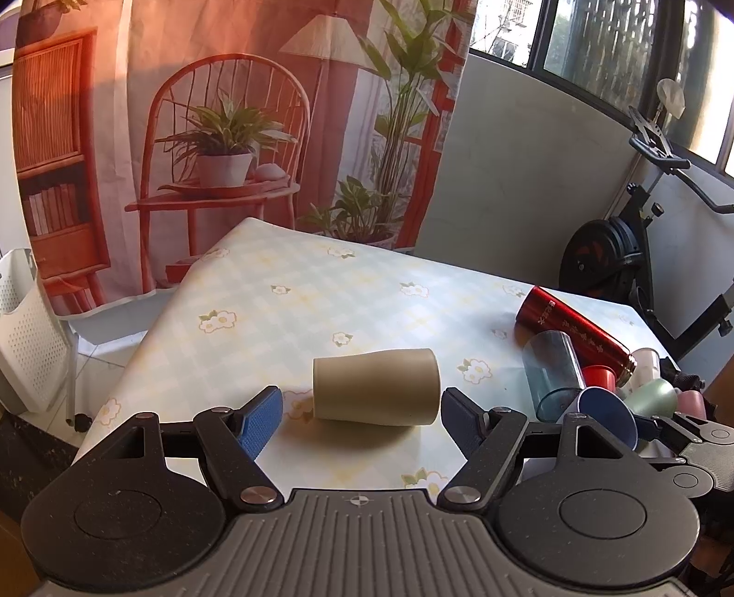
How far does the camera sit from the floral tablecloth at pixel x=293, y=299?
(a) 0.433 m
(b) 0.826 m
(a)
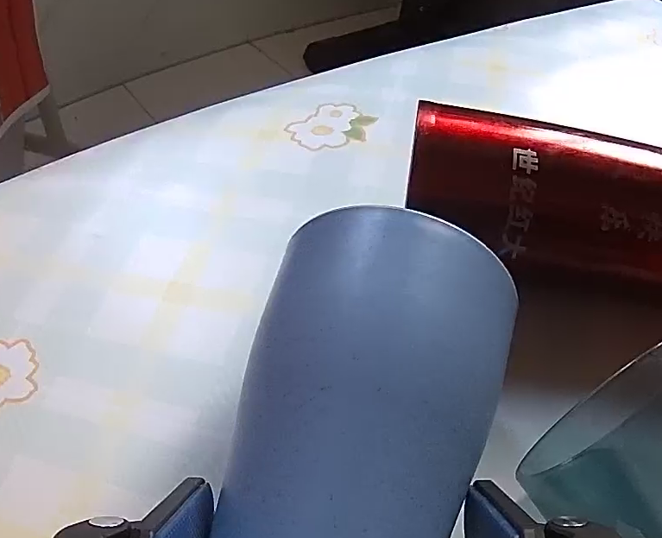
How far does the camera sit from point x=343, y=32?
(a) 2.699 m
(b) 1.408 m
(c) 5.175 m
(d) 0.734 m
(b)
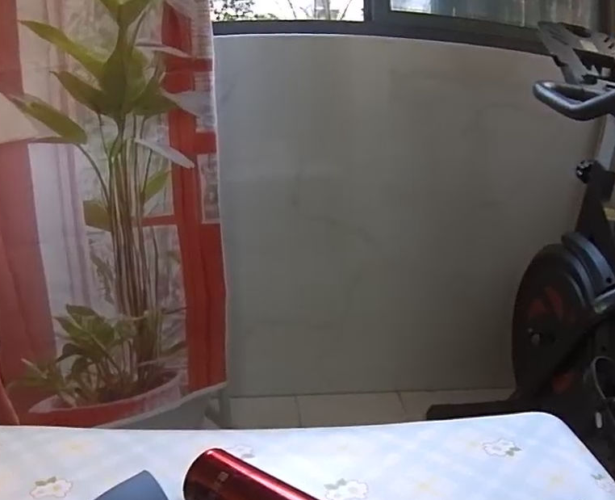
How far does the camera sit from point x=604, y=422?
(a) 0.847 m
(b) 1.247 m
(a)
